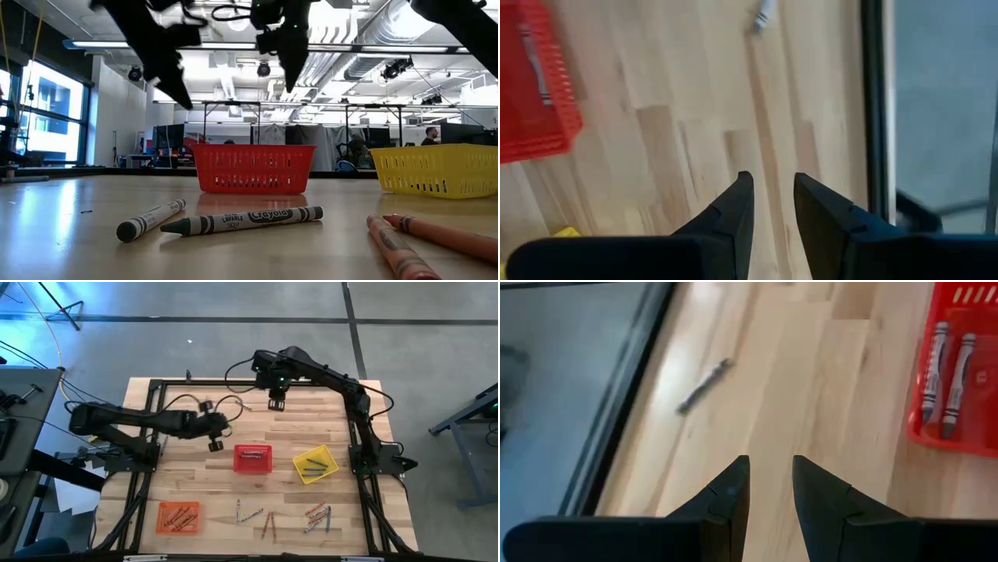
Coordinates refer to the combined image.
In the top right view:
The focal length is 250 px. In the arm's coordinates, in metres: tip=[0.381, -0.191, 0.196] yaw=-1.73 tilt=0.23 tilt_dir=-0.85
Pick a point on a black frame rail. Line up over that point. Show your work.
Black frame rail: pixel (874, 94)
Going straight down, the gripper lands at: (739, 125)
Gap right in the image ≈ 0.164 m
Gap up in the image ≈ 0.038 m
Image right, in the arm's axes = (cos(yaw), sin(yaw)) = (cos(-1.73), sin(-1.73)) = (-0.159, -0.987)
Image up, in the arm's axes = (-sin(yaw), cos(yaw)) = (0.987, -0.159)
Move = gap right × image right + gap up × image up = 0.164 × (-0.159, -0.987) + 0.038 × (0.987, -0.159) = (0.011, -0.168) m
Target = tip + move = (0.381, -0.191) + (0.011, -0.168) = (0.392, -0.359) m
Length of the move = √(0.011² + (-0.168)²) = 0.168 m
Already lined up (within 0.02 m)? 0.168 ≥ 0.02, so no
